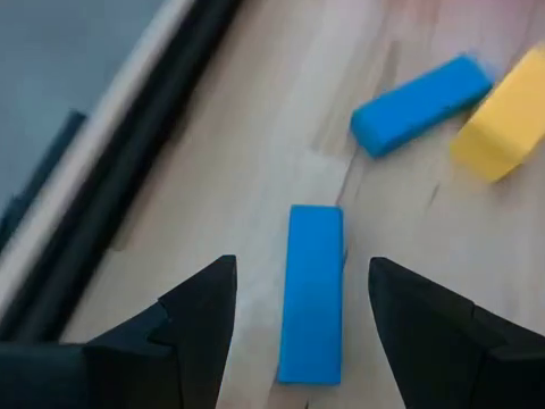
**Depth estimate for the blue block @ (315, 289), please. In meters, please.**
0.157

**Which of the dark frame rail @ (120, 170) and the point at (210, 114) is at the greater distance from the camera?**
point at (210, 114)

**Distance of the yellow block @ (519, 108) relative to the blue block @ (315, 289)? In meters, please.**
0.128

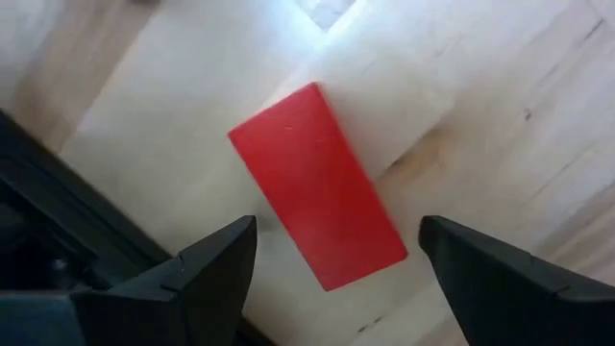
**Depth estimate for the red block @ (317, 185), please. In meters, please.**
0.090

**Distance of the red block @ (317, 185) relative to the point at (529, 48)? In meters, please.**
0.066

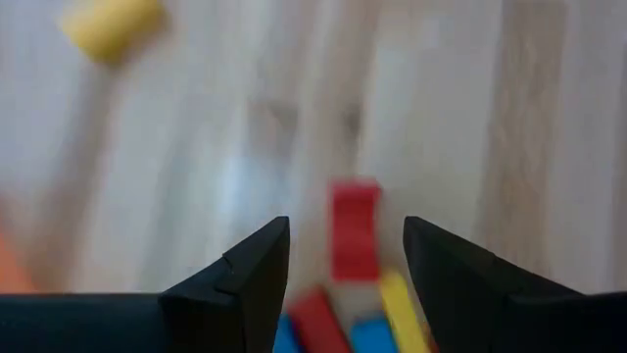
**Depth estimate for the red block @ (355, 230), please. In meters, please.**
0.200

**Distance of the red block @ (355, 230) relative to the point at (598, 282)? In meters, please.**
0.176

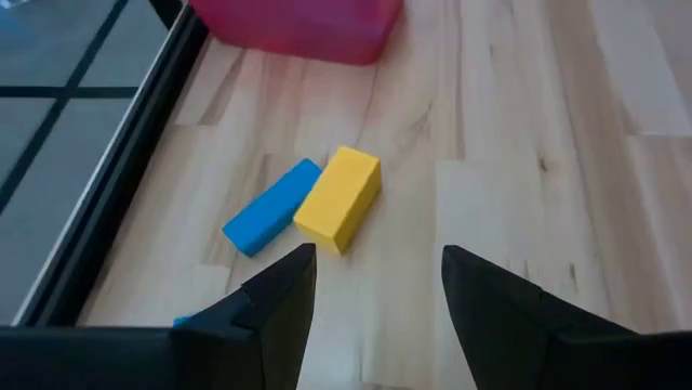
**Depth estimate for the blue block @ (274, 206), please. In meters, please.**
0.235

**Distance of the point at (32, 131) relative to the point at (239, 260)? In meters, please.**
1.990

